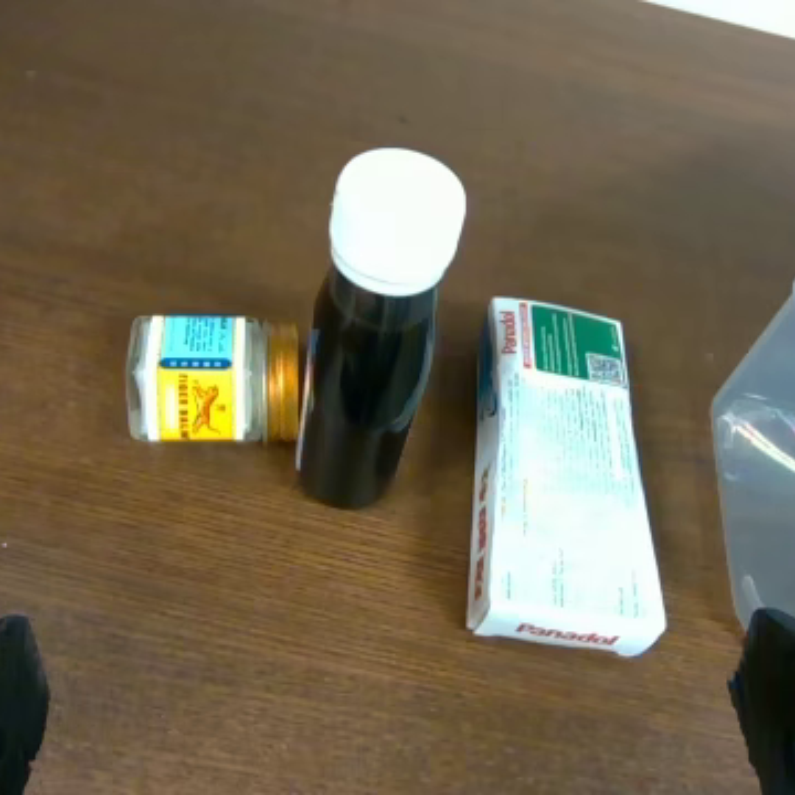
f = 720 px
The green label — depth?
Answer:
Roughly 0.256 m.
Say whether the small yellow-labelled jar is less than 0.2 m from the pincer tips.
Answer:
Yes.
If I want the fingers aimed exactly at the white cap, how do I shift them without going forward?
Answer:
0.001 m to the right, 0.040 m up.
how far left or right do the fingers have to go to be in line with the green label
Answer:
0.065 m to the right.
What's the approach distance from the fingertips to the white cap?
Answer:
Roughly 0.092 m.
